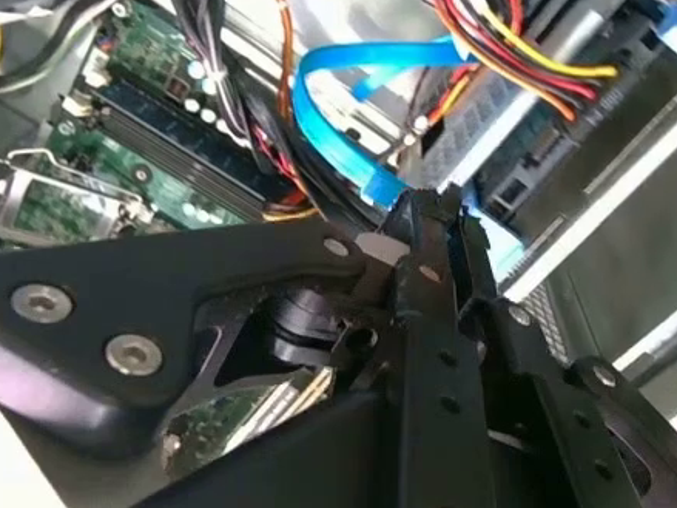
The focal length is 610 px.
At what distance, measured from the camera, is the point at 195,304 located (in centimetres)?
8.3

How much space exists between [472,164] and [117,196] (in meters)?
0.227

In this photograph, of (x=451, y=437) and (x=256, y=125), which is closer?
(x=451, y=437)

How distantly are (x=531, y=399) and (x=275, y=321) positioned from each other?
0.147ft

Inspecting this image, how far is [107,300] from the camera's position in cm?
7.7

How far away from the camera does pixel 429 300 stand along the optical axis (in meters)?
0.109

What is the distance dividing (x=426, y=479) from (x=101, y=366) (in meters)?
0.037

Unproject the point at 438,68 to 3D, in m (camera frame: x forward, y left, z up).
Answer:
(0.270, -0.045, 0.082)

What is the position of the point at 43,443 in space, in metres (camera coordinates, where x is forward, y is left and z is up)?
(0.067, 0.031, -0.020)

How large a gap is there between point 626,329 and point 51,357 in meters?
0.221

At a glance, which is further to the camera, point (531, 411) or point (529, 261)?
point (529, 261)

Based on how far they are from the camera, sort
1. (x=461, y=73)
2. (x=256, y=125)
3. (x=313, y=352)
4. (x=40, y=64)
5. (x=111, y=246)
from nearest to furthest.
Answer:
(x=111, y=246), (x=313, y=352), (x=461, y=73), (x=256, y=125), (x=40, y=64)

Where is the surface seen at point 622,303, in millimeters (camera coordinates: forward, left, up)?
(243, -117, -20)

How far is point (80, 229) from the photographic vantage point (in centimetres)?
36.5

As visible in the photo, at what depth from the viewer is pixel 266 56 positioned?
31.3 centimetres

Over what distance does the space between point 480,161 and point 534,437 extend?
0.108m

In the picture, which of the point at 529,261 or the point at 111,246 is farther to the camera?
the point at 529,261

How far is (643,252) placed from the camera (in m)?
0.248

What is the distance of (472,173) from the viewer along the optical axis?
19.2 centimetres

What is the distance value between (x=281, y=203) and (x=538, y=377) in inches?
7.78

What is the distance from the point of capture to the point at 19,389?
67 millimetres

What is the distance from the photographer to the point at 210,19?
0.763 ft

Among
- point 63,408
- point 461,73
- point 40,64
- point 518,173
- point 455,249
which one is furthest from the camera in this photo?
point 40,64
